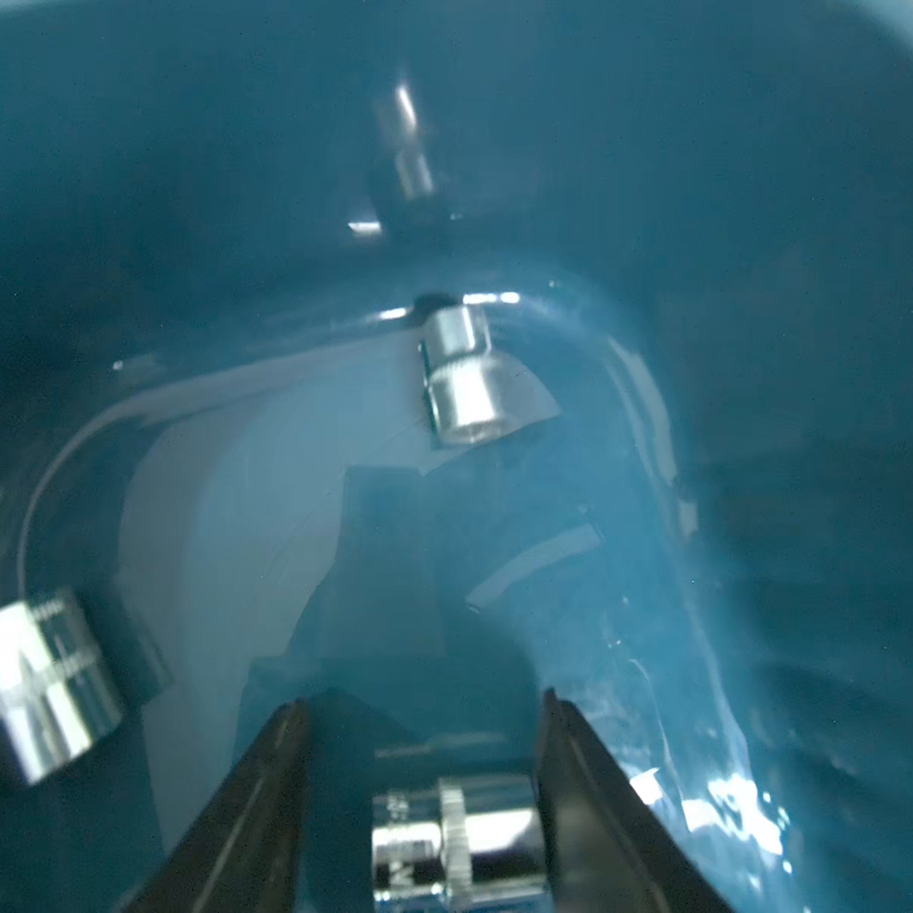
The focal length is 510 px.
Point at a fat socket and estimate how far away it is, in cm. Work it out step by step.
Location: (34, 686)
Opposite edges: (0, 607), (65, 766)
Size in pixels = √((65 − 0)² + (766 − 607)²) = 172 px
Physical size ≈ 2.6 cm
Depth = focal length × physical size ÷ size in pixels = 510 × 2.6 ÷ 172 = 7.7 cm
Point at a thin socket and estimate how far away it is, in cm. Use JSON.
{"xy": [460, 374], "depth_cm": 10.1}
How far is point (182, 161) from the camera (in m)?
0.064
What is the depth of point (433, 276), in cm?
10.4
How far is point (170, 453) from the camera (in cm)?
10.2
